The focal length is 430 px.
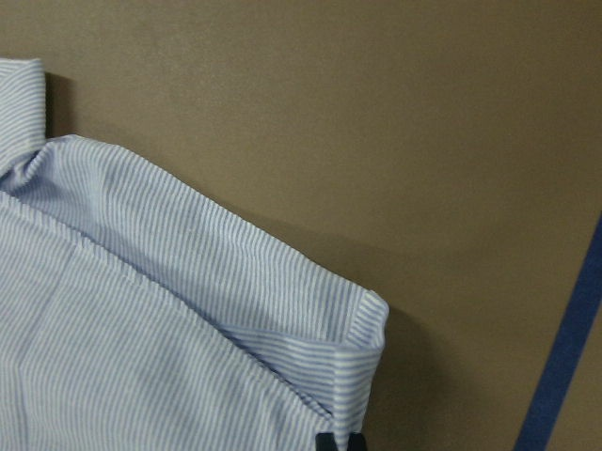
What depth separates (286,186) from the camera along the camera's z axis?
19.3 centimetres

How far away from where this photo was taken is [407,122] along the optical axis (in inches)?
7.12

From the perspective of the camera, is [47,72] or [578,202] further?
[47,72]

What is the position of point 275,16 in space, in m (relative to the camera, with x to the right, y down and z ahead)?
(-0.012, -0.095, 0.198)

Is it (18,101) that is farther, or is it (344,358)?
(18,101)

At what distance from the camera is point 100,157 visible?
0.203 m

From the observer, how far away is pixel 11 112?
21.3cm

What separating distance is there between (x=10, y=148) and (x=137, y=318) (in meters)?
0.106

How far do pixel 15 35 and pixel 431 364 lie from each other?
0.884ft

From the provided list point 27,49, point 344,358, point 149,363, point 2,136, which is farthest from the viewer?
point 27,49

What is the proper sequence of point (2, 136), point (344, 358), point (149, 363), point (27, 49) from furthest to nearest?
point (27, 49)
point (2, 136)
point (149, 363)
point (344, 358)

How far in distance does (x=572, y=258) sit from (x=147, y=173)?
0.182 metres

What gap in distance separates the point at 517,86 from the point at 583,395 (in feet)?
0.392

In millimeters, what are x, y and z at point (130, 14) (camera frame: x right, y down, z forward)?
(-86, -106, 218)

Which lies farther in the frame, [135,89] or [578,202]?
[135,89]

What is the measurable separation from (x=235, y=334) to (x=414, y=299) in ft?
0.258

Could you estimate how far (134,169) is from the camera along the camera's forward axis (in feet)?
0.669

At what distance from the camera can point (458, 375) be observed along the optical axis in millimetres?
171

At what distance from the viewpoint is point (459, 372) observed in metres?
0.171

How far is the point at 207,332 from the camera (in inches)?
7.39

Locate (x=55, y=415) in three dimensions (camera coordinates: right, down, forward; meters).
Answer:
(-0.108, 0.085, 0.191)

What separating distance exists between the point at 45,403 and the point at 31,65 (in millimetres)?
162

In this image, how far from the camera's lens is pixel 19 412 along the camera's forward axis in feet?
0.646
